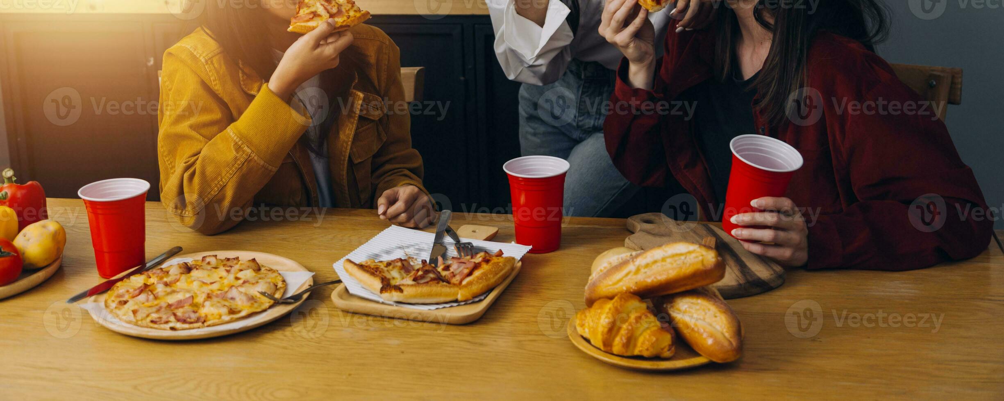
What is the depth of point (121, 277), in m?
1.132
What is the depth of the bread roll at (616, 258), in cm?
105.9
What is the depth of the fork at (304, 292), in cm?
103.8
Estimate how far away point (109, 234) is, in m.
1.158
